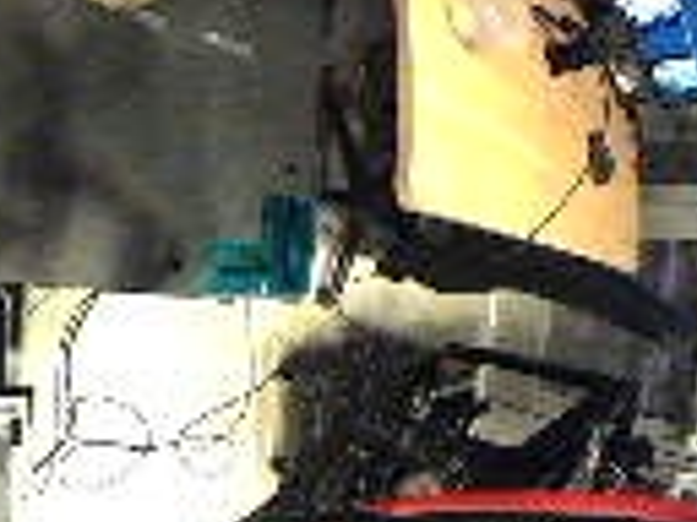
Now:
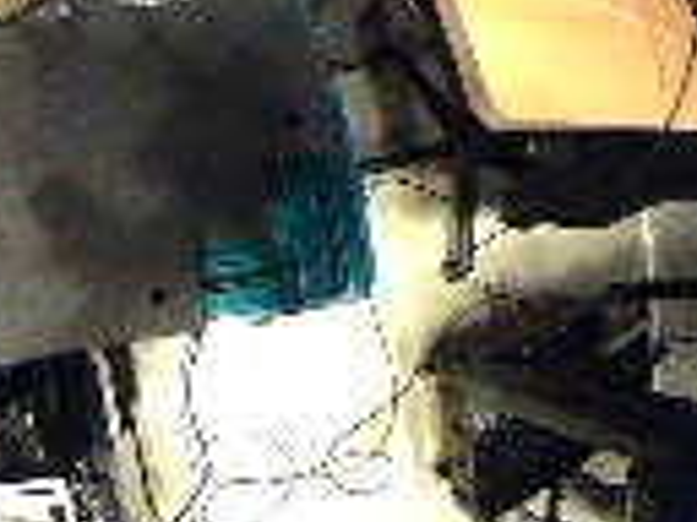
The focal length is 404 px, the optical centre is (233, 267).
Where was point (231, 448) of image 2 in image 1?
[97, 409]
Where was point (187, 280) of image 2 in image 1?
[197, 259]
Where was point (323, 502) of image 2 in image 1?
[170, 475]
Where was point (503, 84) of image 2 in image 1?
[419, 176]
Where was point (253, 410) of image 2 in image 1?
[124, 378]
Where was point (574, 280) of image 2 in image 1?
[420, 331]
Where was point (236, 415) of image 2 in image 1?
[108, 380]
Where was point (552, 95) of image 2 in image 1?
[453, 196]
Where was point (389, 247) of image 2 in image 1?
hidden
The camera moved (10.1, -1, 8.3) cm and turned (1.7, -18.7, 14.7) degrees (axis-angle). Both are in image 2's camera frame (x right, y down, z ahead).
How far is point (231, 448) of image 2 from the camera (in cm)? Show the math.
In image 1: (97, 409)
Lens distortion: too large to triangulate
Estimated depth ≈ 107.4 cm
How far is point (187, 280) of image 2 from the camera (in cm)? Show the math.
In image 1: (197, 259)
Lens distortion: small
Corrected for the turn = (197, 259) rotated by (-1.7, 18.7, -14.7) degrees = (330, 263)
Shift in x = 330 - 187 = 143 px
Pixels from centre = 330 - 233 = 97 px
Depth = (focal length × move right - pixels from centre × move ahead) / shift = (404 × 10.1 - 97 × 8.3) / 143 = (4080.4 - 805.1) / 143 = 3275.3 / 143 = 22.9 cm
